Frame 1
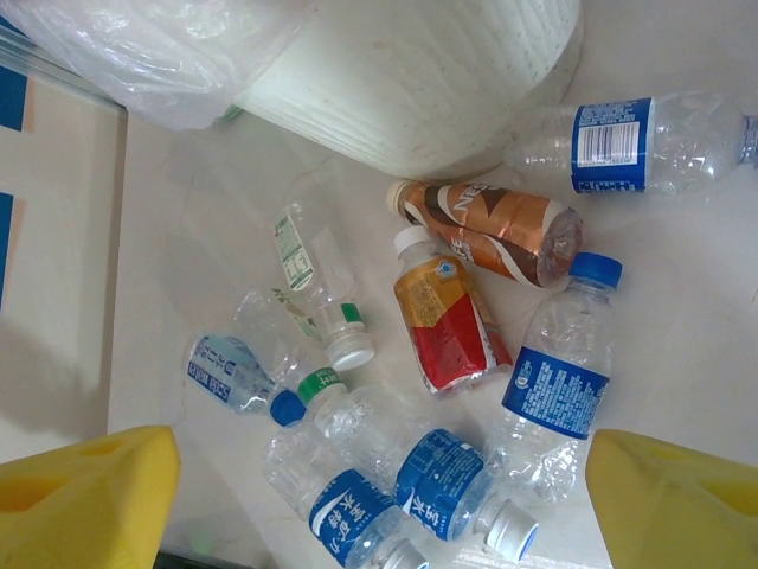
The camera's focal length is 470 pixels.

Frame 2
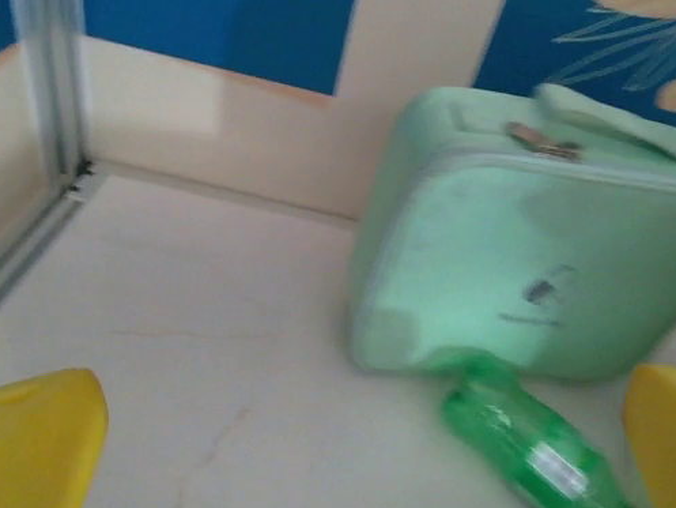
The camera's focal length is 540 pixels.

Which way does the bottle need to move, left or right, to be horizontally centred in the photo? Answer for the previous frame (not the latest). left
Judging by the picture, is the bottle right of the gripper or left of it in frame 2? right
